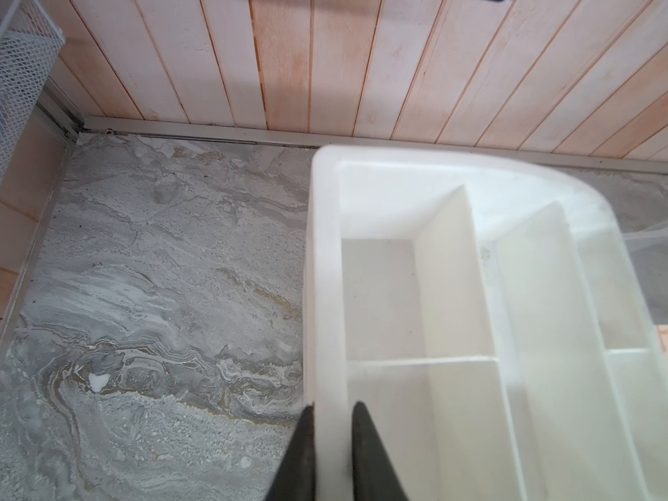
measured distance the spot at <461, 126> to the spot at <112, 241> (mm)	505
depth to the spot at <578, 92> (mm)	384
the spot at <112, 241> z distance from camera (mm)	346
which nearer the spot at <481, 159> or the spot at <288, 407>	spot at <481, 159>
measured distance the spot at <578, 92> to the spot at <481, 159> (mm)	401
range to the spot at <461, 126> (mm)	436
